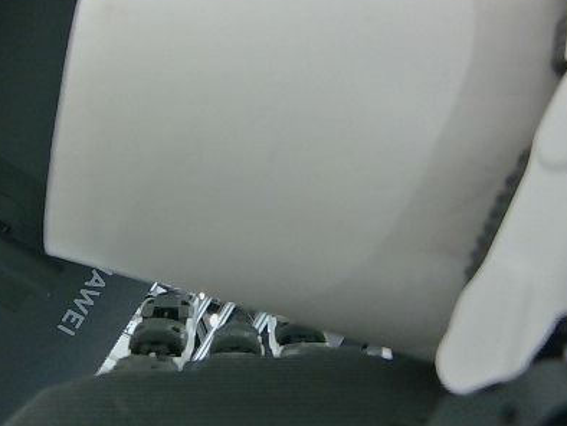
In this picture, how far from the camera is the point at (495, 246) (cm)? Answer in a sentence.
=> The z-distance from the camera to the point at (495, 246) is 8.5 cm.
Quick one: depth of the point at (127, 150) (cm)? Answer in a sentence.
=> The distance between the lens and the point at (127, 150) is 12.2 cm.
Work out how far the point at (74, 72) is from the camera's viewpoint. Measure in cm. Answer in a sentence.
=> The point at (74, 72) lies at roughly 12.4 cm from the camera.
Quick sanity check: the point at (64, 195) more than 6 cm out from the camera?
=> Yes
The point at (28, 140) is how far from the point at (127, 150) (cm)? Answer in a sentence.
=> The direct distance between the point at (127, 150) and the point at (28, 140) works out to 54.6 cm.
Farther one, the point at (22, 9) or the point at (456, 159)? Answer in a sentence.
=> As for the point at (22, 9) and the point at (456, 159), the farther away is the point at (22, 9).
